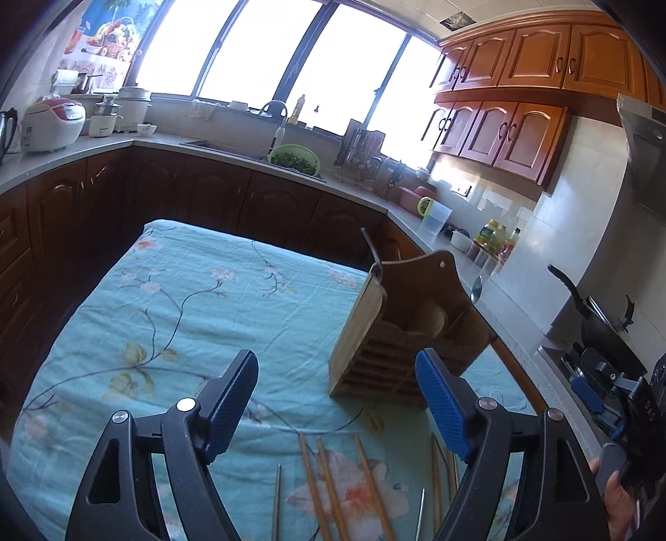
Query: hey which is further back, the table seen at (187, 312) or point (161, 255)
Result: point (161, 255)
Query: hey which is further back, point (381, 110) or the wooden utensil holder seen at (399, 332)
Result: point (381, 110)
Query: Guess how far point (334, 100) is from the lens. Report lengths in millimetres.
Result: roughly 1637 millimetres
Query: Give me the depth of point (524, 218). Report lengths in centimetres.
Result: roughly 108 centimetres
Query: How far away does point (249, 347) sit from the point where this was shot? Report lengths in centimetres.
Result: roughly 30 centimetres
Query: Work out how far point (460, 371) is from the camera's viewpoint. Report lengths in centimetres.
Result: roughly 27 centimetres
